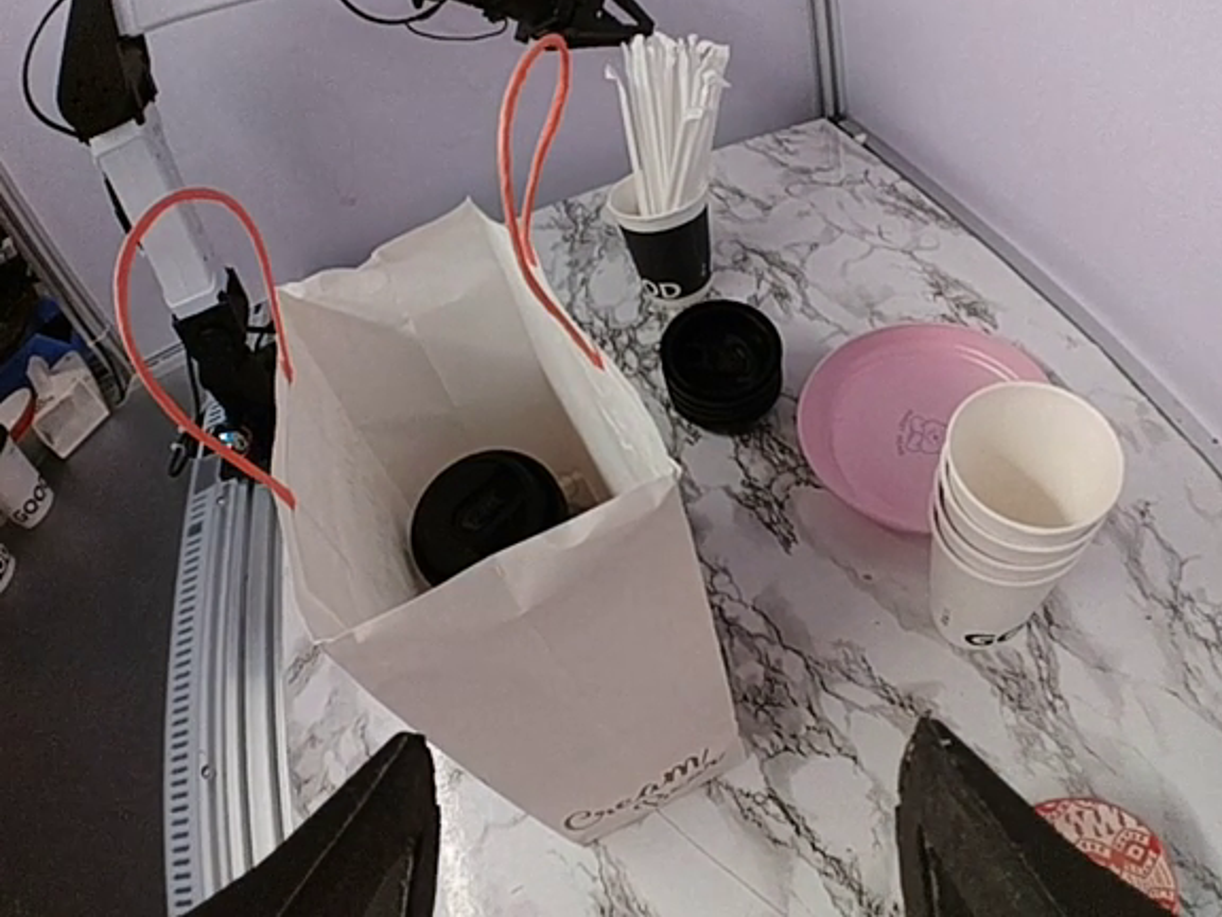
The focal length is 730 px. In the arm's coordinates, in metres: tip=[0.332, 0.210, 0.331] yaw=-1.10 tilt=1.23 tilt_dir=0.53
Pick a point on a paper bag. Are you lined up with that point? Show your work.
Paper bag: at (531, 684)
Going straight down, the gripper lands: below the picture
Error right in the picture ≈ -0.063 m
Error up in the picture ≈ 0.065 m
Picture right, in the arm's axes = (cos(yaw), sin(yaw)) = (cos(-1.10), sin(-1.10)) = (0.454, -0.891)
Picture up, in the arm's axes = (-sin(yaw), cos(yaw)) = (0.891, 0.454)
Move = error right * picture right + error up * picture up = -0.063 * (0.454, -0.891) + 0.065 * (0.891, 0.454) = (0.029, 0.086) m
Goal = tip + move = (0.332, 0.210) + (0.029, 0.086) = (0.361, 0.296) m
Distance to move = sqrt(0.029^2 + 0.086^2) = 0.091 m
Lined up (within 0.02 m)? 0.091 >= 0.02, so no
